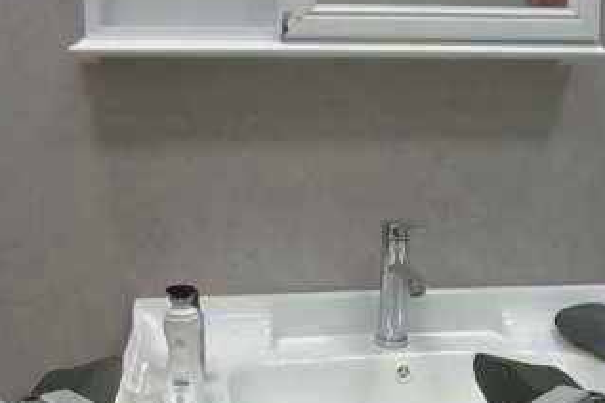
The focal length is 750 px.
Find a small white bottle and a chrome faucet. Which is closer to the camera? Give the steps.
Small white bottle: pixel (184, 319), depth: about 85.6 cm
Chrome faucet: pixel (403, 283), depth: about 113.1 cm
Comparison: 85.6 < 113.1
Closer to the camera: small white bottle
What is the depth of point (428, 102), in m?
1.216
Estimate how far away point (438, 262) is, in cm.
124.1
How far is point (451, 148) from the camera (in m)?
1.227
